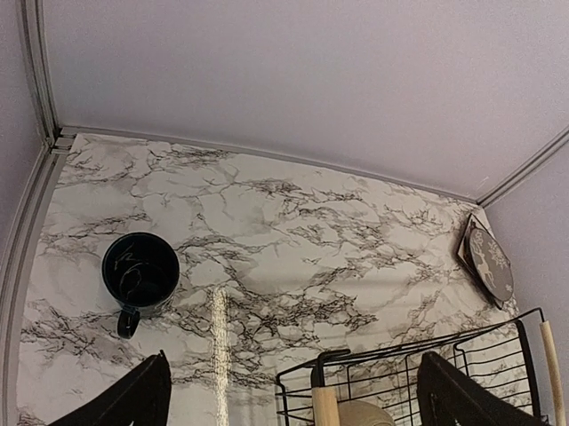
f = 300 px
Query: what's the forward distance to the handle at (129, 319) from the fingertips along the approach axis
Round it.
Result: 14 centimeters.
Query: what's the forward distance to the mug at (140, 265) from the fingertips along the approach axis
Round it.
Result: 23 centimeters.
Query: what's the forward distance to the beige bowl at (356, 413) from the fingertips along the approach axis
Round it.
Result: 13 centimeters.
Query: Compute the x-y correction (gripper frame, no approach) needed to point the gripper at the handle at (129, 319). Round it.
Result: Left 17 centimeters, down 12 centimeters.
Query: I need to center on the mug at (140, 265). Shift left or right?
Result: Left.
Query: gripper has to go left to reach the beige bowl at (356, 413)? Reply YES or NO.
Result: NO.
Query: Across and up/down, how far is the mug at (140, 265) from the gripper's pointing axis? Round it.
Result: Left 19 centimeters, down 11 centimeters.
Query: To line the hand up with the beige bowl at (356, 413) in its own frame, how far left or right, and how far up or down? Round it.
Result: Right 8 centimeters, down 27 centimeters.
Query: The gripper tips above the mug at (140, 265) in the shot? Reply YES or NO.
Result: NO.
